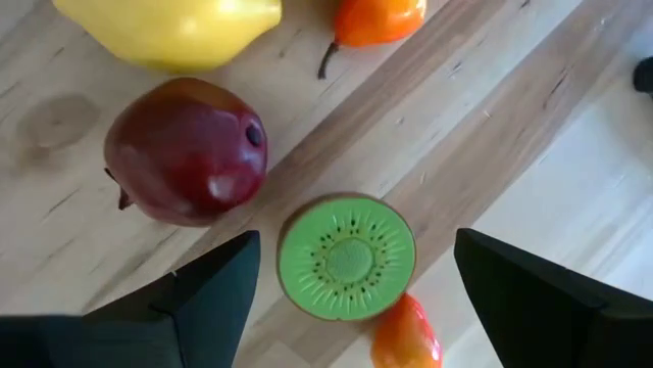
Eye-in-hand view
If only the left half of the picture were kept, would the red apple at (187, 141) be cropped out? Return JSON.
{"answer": "no"}
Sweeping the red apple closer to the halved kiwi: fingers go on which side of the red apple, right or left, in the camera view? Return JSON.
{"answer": "left"}
